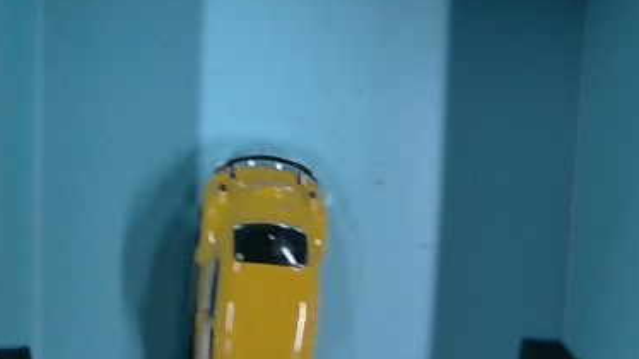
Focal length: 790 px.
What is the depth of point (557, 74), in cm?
32.2
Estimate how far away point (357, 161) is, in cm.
31.4
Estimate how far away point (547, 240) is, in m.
0.328
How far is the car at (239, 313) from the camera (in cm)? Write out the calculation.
Real size ≈ 4.3 cm
Endpoints: (196, 309), (318, 322)
Apparent size = √((318 − 196)² + (322 − 309)²) = 123 px
Depth = focal length × real size ÷ apparent size = 790 × 4.3 ÷ 123 = 27.6 cm
